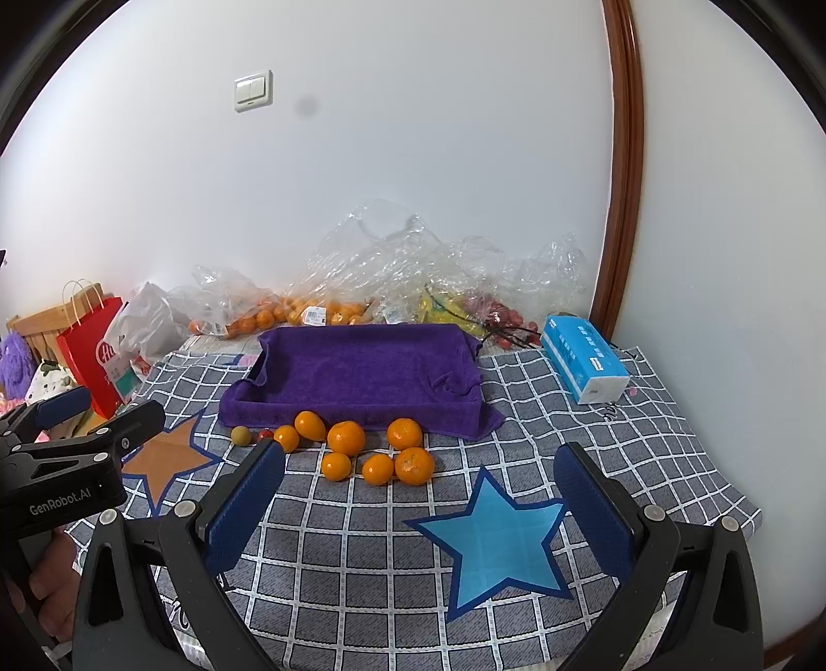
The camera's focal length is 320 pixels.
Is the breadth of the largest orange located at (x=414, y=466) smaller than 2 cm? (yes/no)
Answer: no
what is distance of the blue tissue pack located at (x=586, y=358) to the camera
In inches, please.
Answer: 16.3
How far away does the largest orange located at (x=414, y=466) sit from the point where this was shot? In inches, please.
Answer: 12.4
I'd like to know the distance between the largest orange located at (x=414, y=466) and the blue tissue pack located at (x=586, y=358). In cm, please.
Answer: 28.8
